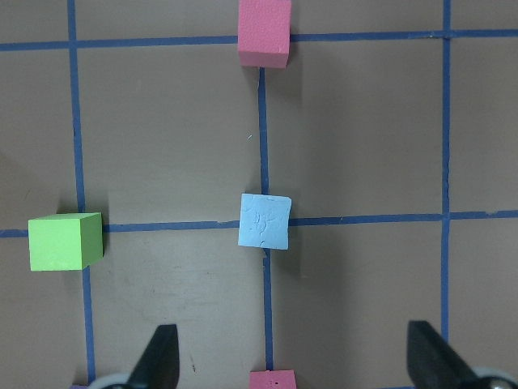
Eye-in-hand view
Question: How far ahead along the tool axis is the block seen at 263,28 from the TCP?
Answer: About 31 centimeters along the axis.

